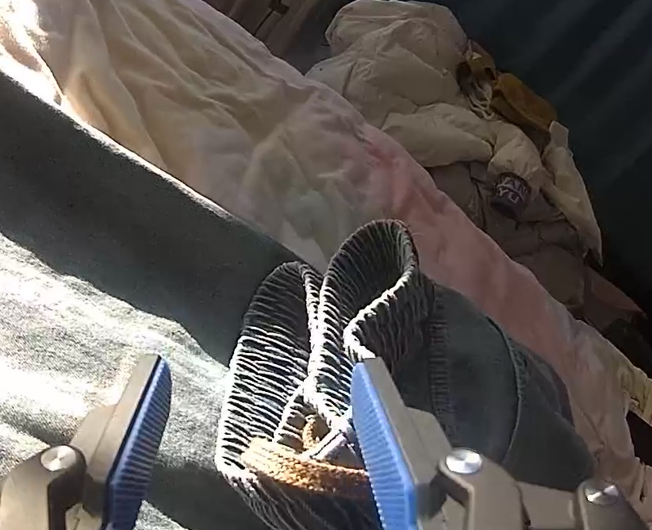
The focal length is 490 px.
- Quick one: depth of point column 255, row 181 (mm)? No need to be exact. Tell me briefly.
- Its depth is about 362 mm.
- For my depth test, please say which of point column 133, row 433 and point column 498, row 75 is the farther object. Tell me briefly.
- It would be point column 498, row 75.
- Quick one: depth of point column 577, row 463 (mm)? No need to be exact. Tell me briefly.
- 293 mm or so.
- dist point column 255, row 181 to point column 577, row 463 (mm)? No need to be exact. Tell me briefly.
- About 318 mm apart.
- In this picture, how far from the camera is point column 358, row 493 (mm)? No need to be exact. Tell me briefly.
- Somewhere near 144 mm.
